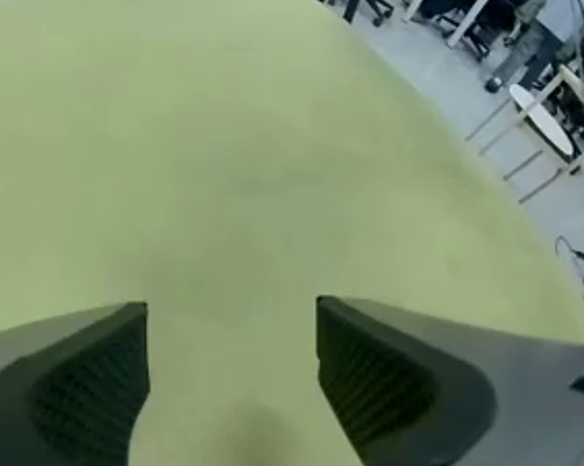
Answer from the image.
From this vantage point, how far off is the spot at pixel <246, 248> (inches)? 6.7
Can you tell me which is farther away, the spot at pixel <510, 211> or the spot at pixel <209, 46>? spot at pixel <510, 211>
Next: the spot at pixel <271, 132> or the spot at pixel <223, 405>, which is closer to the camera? spot at pixel <223, 405>
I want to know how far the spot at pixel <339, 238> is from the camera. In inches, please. 7.8
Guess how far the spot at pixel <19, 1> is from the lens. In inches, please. 6.2
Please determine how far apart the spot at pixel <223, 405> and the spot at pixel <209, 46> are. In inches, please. 10.0
